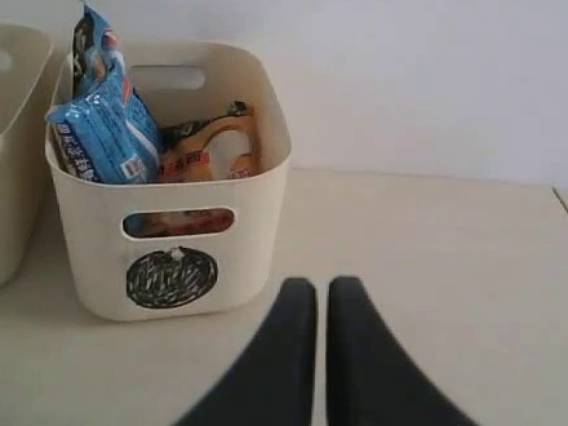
Along the optical axis, the spot at pixel (337, 186) lies beyond the spot at pixel (557, 314) by 5.0 inches.
Along the optical axis, the spot at pixel (58, 325) lies beyond the spot at pixel (354, 320) by 16.6 inches.
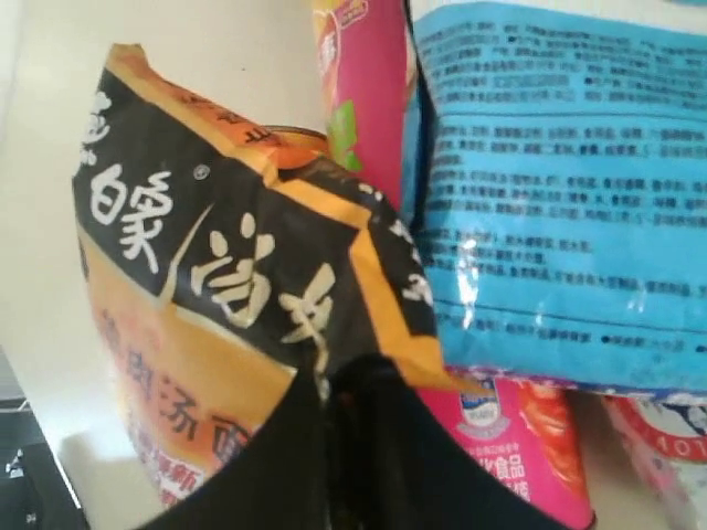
Along the optical axis, the spot at pixel (669, 511) lies beyond the spot at pixel (394, 504) by 2.6 inches.
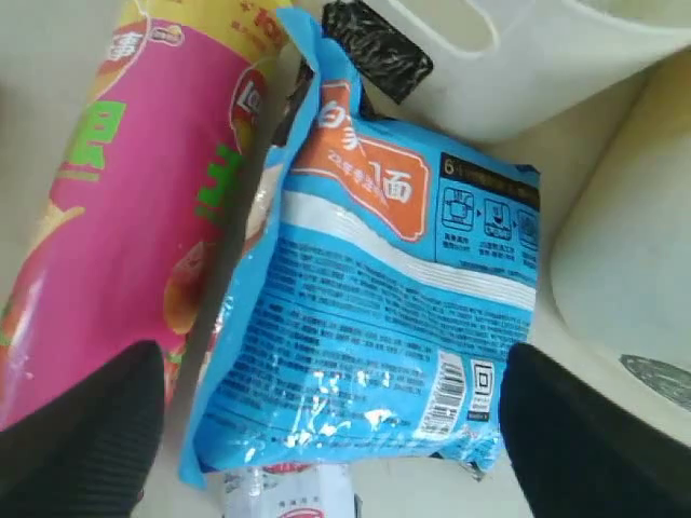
Along the optical axis, the spot at pixel (538, 325) lies beyond the spot at pixel (416, 277) by 3.1 inches.
